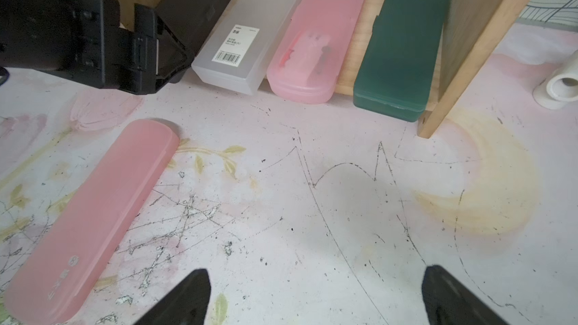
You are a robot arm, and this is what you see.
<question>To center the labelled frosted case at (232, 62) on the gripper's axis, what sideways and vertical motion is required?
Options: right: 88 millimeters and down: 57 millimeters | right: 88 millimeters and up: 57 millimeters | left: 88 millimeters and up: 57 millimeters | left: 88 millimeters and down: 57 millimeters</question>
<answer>left: 88 millimeters and up: 57 millimeters</answer>
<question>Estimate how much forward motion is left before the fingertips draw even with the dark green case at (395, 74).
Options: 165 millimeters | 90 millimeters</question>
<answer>165 millimeters</answer>
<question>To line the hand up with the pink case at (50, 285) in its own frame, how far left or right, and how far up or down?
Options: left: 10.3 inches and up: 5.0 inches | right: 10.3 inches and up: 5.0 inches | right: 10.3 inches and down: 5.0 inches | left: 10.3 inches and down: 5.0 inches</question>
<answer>left: 10.3 inches and down: 5.0 inches</answer>
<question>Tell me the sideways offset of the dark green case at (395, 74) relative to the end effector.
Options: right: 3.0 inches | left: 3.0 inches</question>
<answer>right: 3.0 inches</answer>
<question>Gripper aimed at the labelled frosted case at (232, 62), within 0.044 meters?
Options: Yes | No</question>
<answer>No</answer>
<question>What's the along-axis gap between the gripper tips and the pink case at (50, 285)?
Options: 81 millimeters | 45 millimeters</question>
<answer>81 millimeters</answer>
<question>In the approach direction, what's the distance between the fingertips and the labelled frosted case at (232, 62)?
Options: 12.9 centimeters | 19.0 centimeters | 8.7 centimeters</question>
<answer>19.0 centimeters</answer>
